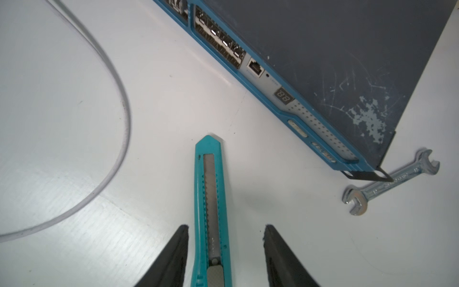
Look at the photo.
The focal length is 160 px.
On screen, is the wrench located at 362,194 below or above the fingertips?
above

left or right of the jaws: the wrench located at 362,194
right

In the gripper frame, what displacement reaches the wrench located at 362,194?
15.0 cm to the right / 4.1 cm down / 7.3 cm forward

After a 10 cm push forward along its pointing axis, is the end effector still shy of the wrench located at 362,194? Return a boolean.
false

